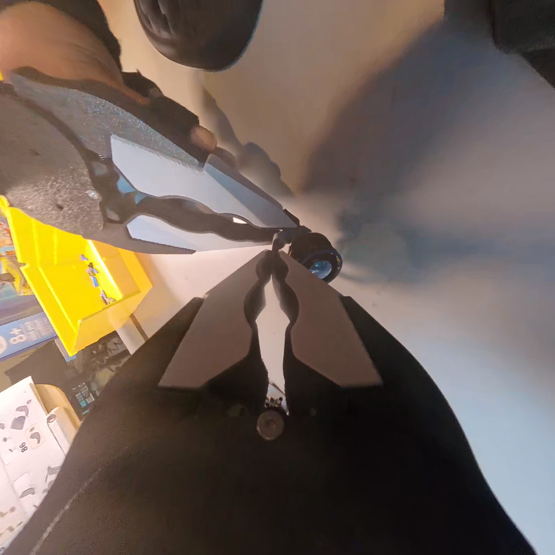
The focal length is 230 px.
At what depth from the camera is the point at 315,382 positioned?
0.220 feet

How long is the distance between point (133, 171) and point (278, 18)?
0.129 m

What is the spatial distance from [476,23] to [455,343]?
15.5cm

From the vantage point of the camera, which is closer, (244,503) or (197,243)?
(244,503)

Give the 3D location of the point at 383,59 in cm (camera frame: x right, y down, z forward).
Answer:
(5.4, -11.1, 11.9)

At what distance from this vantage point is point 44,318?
502 mm

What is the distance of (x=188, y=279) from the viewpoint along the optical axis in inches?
11.98

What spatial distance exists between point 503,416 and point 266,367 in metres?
0.196

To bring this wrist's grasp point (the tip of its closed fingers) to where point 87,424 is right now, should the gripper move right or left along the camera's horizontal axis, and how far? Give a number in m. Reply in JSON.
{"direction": "left", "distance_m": 0.045}

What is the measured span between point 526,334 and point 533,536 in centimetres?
14.7

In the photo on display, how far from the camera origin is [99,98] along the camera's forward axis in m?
0.092

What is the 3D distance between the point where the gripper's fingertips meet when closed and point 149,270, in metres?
0.287

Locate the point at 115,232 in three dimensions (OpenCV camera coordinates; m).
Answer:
(-0.102, -0.028, 0.146)

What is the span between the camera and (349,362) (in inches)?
2.78

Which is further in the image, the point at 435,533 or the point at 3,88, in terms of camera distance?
the point at 3,88

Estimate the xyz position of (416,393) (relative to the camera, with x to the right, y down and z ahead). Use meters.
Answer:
(0.037, 0.031, 0.063)

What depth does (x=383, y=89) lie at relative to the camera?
4.81 inches

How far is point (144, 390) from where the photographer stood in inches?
2.46

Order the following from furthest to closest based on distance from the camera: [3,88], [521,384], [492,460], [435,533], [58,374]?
[58,374] → [492,460] → [521,384] → [3,88] → [435,533]

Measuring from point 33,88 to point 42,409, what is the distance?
46.8 cm

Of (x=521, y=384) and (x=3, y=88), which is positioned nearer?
(x=3, y=88)

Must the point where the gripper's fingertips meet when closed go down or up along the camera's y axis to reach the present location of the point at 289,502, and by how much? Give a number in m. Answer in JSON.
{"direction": "down", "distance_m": 0.054}

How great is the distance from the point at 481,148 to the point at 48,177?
20.8 centimetres

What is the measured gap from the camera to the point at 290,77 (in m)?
0.147

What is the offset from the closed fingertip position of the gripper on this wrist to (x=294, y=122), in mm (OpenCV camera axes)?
(11, -89, 3)

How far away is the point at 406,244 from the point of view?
14.0 cm

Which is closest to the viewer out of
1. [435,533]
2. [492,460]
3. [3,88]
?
[435,533]
